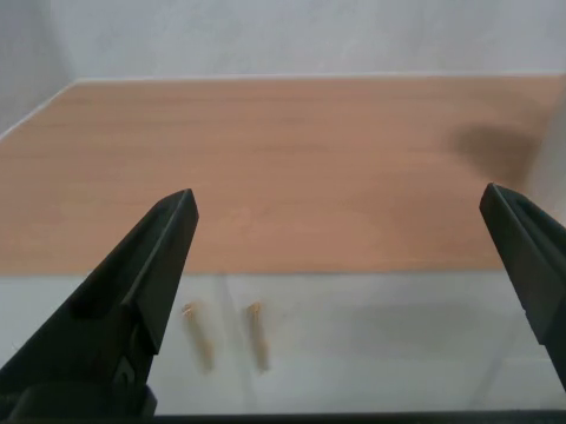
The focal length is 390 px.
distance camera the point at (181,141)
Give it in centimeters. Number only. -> 70.1
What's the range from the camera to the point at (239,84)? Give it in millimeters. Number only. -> 929
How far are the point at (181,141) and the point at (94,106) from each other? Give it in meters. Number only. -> 0.284
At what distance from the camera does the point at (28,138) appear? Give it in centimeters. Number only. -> 74.1
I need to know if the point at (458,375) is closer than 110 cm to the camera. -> yes
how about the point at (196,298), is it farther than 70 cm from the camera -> no
